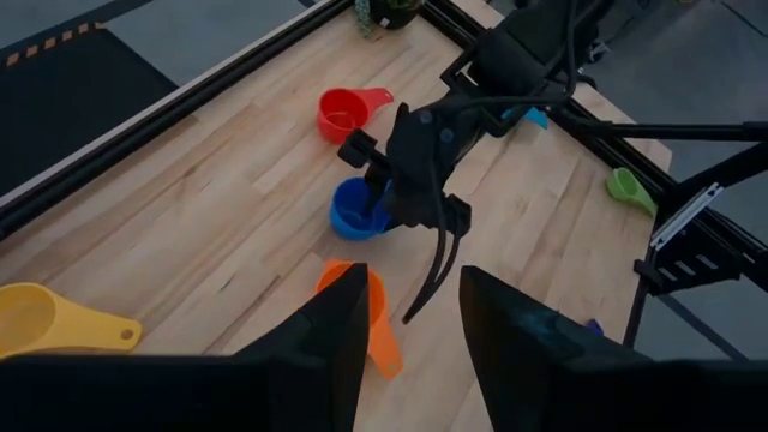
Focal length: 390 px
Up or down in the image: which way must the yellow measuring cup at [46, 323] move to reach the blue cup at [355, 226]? up
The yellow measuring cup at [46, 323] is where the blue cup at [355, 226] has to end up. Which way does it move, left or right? left
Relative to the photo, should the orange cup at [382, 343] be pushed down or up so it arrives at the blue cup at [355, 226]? up
